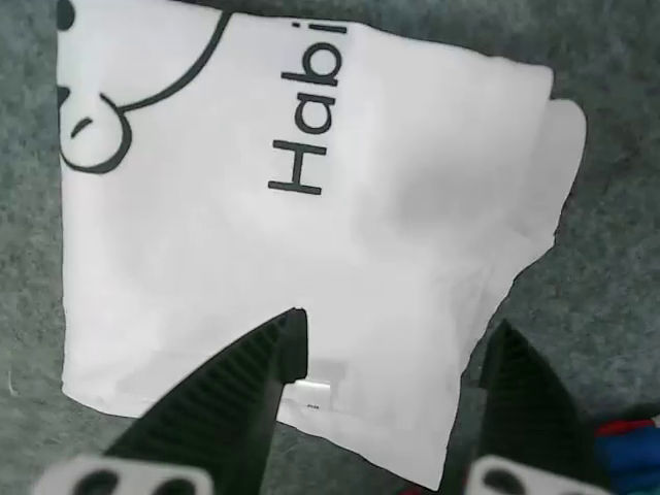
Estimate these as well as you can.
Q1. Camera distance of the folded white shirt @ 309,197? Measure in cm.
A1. 17.6 centimetres.

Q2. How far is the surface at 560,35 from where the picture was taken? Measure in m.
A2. 0.162 metres.

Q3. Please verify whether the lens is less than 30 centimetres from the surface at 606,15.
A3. Yes.

